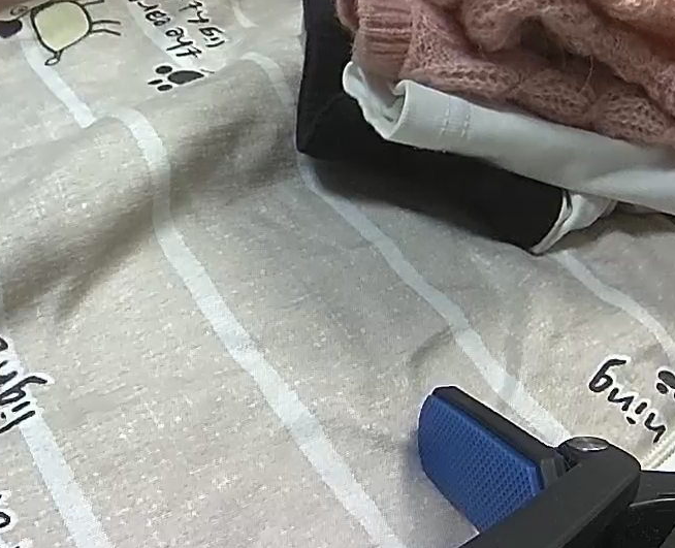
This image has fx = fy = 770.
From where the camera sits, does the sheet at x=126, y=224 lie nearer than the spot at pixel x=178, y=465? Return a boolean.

false

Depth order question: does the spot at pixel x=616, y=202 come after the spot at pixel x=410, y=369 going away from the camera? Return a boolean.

true

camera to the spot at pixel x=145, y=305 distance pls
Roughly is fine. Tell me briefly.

Depth: 17 cm.

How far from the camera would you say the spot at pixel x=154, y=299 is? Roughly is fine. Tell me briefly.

Estimated at 17 cm.

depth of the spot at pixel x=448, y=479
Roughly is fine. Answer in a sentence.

That's 14 cm.

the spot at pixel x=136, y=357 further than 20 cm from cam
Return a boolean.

false

